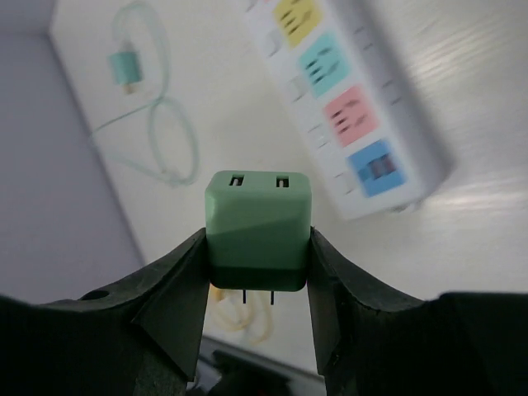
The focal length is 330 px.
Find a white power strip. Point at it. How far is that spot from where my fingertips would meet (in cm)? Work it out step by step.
Where the fingertips would meet: pixel (259, 236), depth ≈ 14.9 cm
White power strip: pixel (332, 69), depth ≈ 22.8 cm
Ahead = object depth - fingertip depth = 22.8 - 14.9 = 7.9 cm
Right of the fingertips ≈ 4.9 cm
Down from the fingertips ≈ -10.8 cm
Straight-line distance = √(ahead² + right² + down²) = √(7.9² + 4.9² + (-10.8)²) = 14.2 cm
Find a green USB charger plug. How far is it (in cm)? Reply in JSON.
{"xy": [257, 210], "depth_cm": 12.2}
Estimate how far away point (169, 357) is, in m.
0.085
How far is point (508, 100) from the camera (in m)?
0.188
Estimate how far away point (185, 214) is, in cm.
53.1
